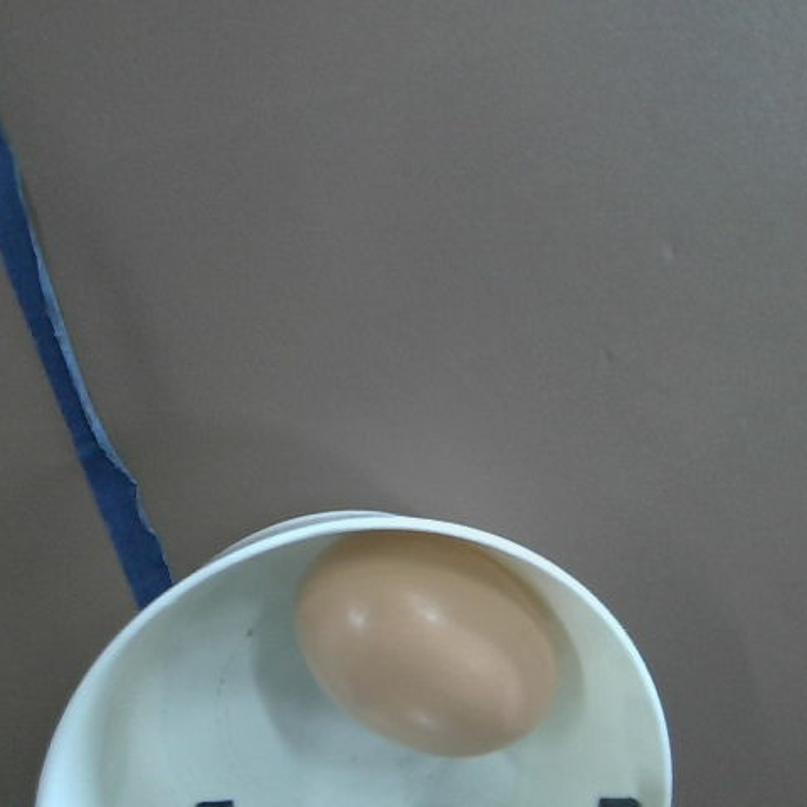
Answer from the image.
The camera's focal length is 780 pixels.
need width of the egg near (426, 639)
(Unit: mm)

60

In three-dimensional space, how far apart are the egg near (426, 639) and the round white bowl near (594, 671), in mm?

45

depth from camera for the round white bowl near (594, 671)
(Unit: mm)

173

